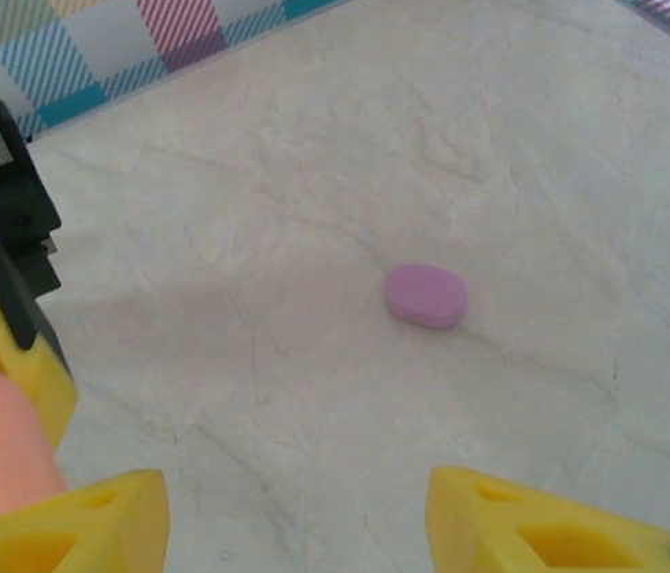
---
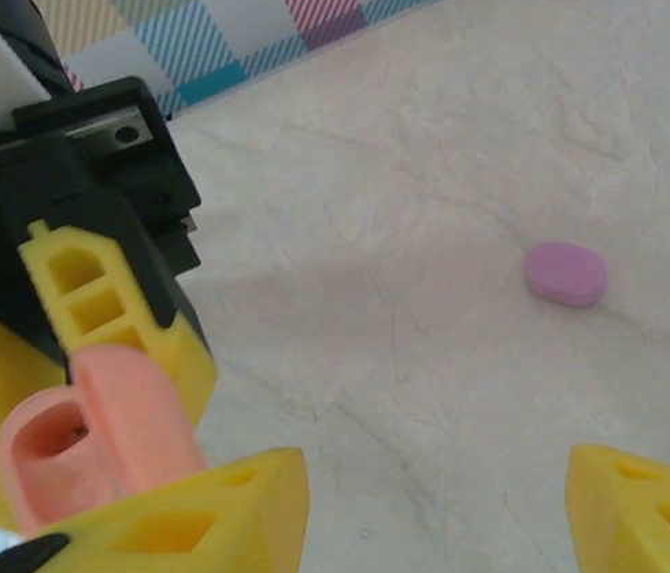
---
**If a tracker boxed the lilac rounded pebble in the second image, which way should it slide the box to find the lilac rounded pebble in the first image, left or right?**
Left

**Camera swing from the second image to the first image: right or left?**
Right

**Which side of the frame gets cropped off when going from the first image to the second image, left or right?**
Right

